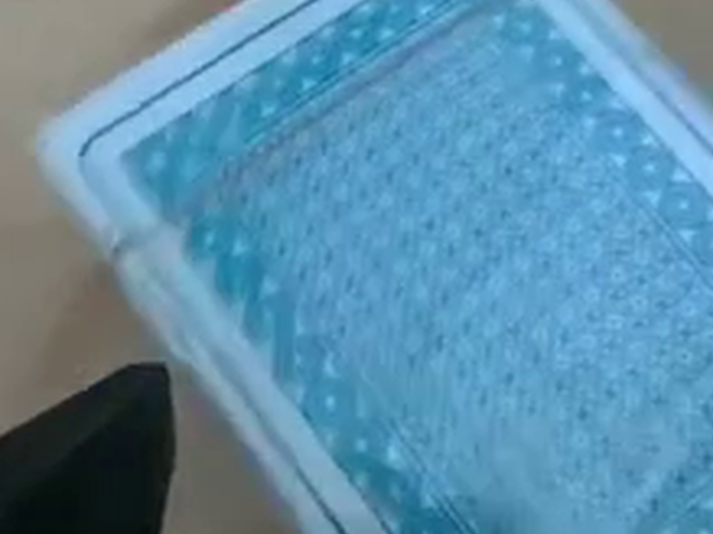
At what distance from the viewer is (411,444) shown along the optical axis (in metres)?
0.11

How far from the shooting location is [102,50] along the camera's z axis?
0.455ft

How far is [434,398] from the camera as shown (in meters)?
0.11

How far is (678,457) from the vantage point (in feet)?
0.35

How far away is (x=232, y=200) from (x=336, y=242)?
12mm

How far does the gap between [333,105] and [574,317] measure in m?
0.04

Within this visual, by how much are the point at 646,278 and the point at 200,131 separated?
50mm

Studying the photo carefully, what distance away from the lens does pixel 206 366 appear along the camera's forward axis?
111 mm

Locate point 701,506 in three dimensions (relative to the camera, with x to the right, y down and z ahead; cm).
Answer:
(3.5, 2.4, 10.5)

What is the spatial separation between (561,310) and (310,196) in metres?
0.03

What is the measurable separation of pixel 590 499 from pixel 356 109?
4.8cm

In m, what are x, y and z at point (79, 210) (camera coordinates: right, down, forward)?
(-0.029, -0.006, 0.114)

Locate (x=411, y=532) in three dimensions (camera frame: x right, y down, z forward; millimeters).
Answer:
(6, 26, 106)

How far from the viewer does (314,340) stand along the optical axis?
0.11 m

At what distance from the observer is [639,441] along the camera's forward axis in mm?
107

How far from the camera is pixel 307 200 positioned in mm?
114

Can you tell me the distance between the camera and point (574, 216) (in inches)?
4.42

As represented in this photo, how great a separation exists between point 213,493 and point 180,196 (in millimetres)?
37
